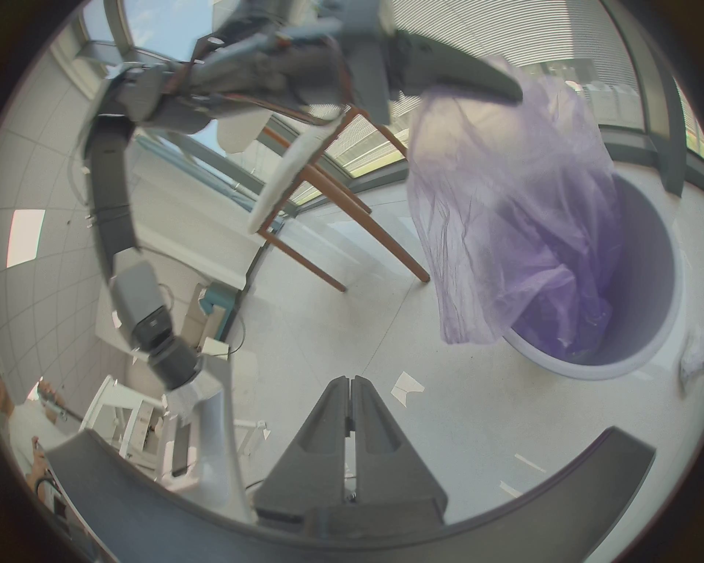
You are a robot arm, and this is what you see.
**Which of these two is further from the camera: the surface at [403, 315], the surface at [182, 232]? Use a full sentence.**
Of the surface at [403, 315] and the surface at [182, 232], the one farther from the camera is the surface at [182, 232].

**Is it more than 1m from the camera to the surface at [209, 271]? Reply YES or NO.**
YES

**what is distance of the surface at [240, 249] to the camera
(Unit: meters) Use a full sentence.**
The surface at [240, 249] sits 3.40m from the camera.

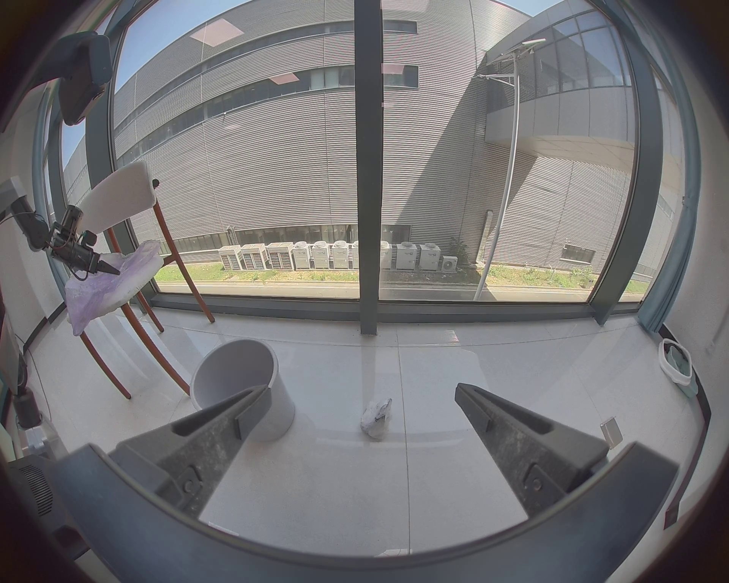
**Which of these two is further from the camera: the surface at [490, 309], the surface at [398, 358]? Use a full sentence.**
Of the surface at [490, 309] and the surface at [398, 358], the one farther from the camera is the surface at [490, 309].

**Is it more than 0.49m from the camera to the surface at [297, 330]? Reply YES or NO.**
YES

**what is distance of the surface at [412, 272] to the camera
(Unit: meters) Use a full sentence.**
The surface at [412, 272] sits 0.83m from the camera.

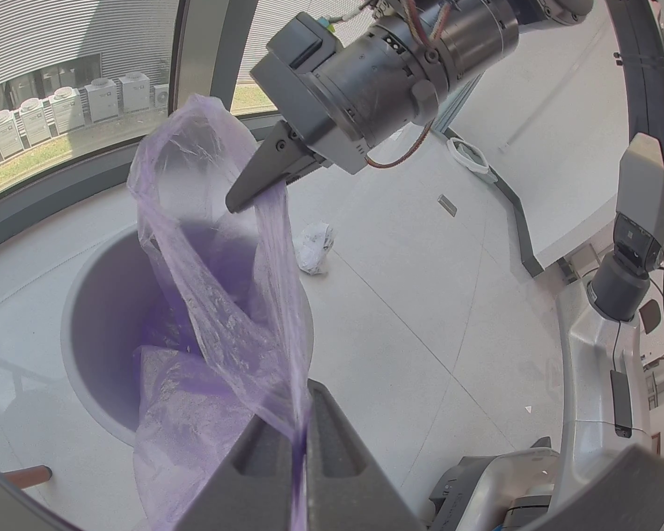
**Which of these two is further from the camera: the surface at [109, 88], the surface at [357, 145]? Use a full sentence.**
Of the surface at [109, 88] and the surface at [357, 145], the one farther from the camera is the surface at [109, 88].

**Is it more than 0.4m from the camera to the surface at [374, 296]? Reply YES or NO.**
YES

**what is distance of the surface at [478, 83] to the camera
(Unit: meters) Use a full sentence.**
The surface at [478, 83] sits 1.82m from the camera.

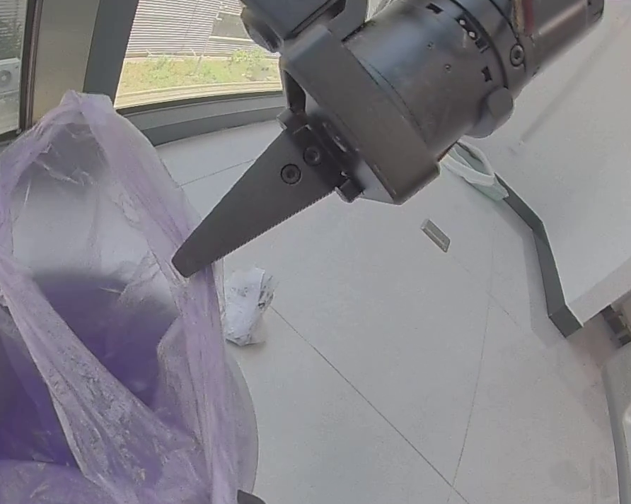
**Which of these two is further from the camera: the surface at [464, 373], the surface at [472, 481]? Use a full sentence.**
Of the surface at [464, 373] and the surface at [472, 481], the one farther from the camera is the surface at [464, 373].

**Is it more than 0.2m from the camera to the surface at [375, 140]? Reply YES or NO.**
NO

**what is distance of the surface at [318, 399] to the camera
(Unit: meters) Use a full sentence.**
The surface at [318, 399] sits 0.57m from the camera.

